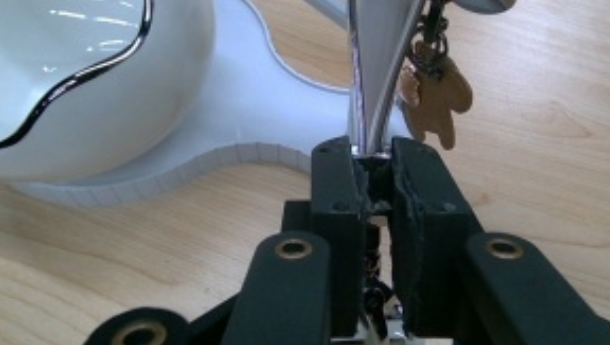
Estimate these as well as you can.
[request] How far away does the chrome-rimmed white bowl at <22, 26> sit from the point where this was shot? I need it in mm. Just the number.
[reply] 233
[request] How far is the small gingerbread-man charm at <437, 100> from where the picture was taken? I need it in mm. Just the number.
[reply] 190
[request] Is the surface at <522, 102> in front of the surface at <73, 240>, as seen from the camera?
[reply] No.
[request] Can you tell how far the surface at <11, 187> is from the camera? I need it in mm. Just the number.
[reply] 235
[request] Between the surface at <261, 142> and the surface at <564, 39>, which is at greater depth?
[reply] surface at <564, 39>
[request] In this picture, how far from the camera is the surface at <500, 39>? I need it in mm. Just the number.
[reply] 283
[request] How far does the camera sit from the surface at <301, 195>? I need it in mm. Just the number.
[reply] 228
[request] How much is the distance from the surface at <11, 187> to the small gingerbread-man charm at <437, 100>? I need it in mm. Just the number.
[reply] 209
